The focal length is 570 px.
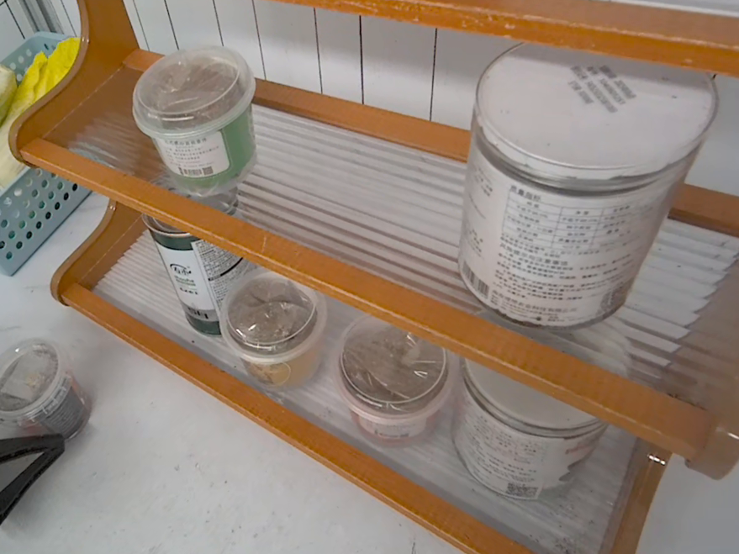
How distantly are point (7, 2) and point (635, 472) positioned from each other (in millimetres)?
906

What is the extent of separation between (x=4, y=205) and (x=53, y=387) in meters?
0.227

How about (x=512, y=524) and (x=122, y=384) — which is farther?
(x=122, y=384)

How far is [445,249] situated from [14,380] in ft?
1.126

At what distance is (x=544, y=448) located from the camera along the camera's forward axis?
1.100 ft

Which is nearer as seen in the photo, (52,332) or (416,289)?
(416,289)

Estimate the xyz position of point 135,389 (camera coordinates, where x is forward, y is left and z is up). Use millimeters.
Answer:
(465, 207, -93)

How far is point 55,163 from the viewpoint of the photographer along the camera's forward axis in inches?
15.83

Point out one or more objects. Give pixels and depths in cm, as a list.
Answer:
- shelf [431, 1]: 22.7 cm

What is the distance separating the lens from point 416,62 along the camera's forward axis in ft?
1.901

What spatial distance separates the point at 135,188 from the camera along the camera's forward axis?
1.242 feet

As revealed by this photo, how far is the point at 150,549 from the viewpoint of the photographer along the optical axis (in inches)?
15.13

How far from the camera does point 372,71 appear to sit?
1.998 ft

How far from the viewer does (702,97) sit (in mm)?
244

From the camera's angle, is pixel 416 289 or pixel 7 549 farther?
pixel 7 549

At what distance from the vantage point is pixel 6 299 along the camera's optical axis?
529 mm

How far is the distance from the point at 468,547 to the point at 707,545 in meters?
0.145

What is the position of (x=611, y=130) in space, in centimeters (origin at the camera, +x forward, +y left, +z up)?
(23.8, -8.7, 5.1)
